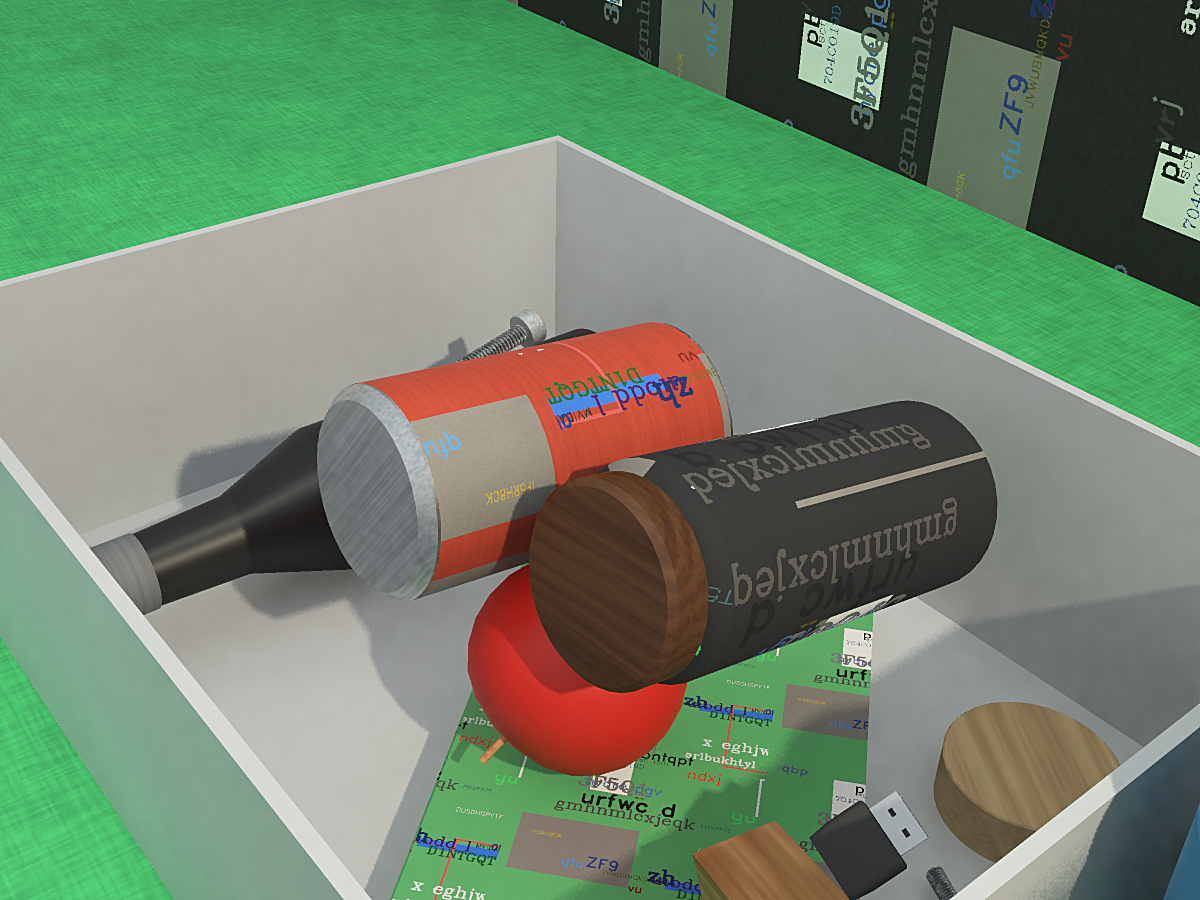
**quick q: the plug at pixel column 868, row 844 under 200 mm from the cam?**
no

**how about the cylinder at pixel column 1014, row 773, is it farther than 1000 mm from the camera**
no

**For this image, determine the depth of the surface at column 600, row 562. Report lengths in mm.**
365

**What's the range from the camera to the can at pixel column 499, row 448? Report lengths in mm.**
395

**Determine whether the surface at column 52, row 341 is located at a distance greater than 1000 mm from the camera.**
no

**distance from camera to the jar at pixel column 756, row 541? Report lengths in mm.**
366

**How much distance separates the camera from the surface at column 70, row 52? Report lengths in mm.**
1105

